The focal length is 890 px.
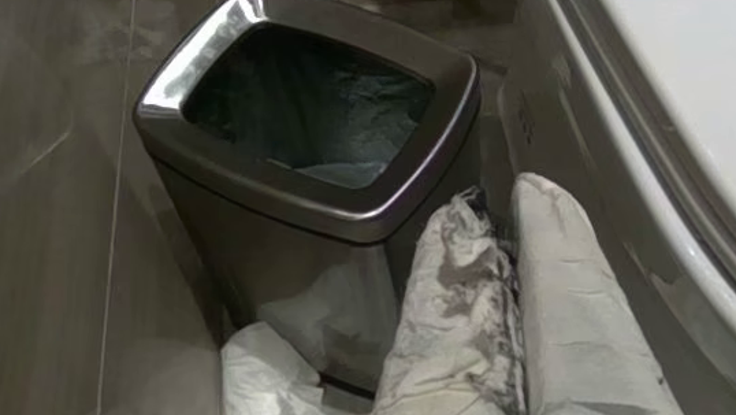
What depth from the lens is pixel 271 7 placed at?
29.33 inches

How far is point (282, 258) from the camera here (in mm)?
690

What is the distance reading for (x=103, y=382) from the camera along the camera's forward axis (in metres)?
0.566

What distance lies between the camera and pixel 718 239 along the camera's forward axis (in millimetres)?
395

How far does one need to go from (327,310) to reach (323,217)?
13.7 centimetres

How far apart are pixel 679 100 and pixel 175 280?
494 mm

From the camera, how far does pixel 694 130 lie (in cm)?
40.9

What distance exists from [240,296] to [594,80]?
0.431 meters

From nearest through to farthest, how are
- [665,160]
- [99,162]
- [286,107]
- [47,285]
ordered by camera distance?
[665,160] → [47,285] → [99,162] → [286,107]

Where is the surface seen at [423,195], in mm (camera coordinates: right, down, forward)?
(41, -8, 627)

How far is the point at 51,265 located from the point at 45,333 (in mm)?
46

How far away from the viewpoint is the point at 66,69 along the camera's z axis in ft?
2.036

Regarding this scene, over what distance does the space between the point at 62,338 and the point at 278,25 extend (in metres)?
0.335

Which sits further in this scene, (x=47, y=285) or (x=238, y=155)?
(x=238, y=155)

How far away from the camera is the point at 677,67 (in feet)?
1.417

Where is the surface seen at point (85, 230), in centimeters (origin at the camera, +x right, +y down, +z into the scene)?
(-18.3, 1.6, 59.1)

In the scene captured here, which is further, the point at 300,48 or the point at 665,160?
the point at 300,48

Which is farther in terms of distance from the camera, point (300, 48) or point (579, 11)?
point (300, 48)

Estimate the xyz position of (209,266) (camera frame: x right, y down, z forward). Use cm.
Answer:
(-13.8, 5.3, 79.7)

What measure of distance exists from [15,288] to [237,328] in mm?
420

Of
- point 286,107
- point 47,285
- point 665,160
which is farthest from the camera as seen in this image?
point 286,107

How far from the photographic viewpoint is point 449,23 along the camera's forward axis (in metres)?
1.159

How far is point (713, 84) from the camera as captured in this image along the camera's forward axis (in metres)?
0.423
